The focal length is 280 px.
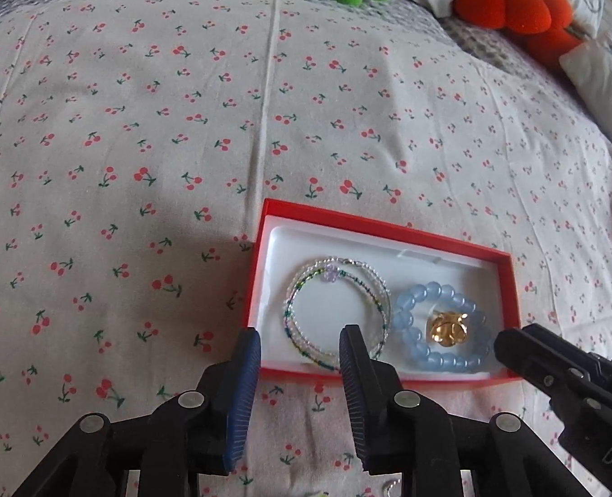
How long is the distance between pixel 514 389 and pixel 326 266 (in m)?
0.19

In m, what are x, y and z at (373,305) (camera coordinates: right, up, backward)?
(0.040, -0.034, -0.193)

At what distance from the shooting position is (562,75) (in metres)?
0.53

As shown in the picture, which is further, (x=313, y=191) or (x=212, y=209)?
(x=313, y=191)

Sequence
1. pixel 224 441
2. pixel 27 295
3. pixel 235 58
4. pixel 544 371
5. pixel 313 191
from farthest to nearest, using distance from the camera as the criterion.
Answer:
pixel 235 58 → pixel 313 191 → pixel 27 295 → pixel 544 371 → pixel 224 441

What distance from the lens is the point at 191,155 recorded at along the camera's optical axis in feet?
0.79

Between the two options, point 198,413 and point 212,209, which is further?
point 212,209

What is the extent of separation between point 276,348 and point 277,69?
0.851ft

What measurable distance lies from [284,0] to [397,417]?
42.9 cm

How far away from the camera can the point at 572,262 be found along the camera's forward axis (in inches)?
11.91

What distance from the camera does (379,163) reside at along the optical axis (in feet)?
0.92

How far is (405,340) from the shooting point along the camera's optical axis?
18.5cm

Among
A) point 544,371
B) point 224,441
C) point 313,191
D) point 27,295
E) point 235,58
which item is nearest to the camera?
point 224,441

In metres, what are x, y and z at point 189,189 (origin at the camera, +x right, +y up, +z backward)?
(-0.084, 0.042, -0.228)

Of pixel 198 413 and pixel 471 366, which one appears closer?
pixel 198 413

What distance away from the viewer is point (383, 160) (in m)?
0.28

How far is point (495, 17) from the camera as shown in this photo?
505 millimetres

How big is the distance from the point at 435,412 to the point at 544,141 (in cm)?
47.6

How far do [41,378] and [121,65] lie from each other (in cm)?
28.1

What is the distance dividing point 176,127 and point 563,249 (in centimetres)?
43.2

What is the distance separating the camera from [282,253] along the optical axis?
0.19 metres

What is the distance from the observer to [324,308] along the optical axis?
0.18m

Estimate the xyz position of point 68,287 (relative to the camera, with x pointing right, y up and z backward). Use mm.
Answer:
(-154, -26, -175)
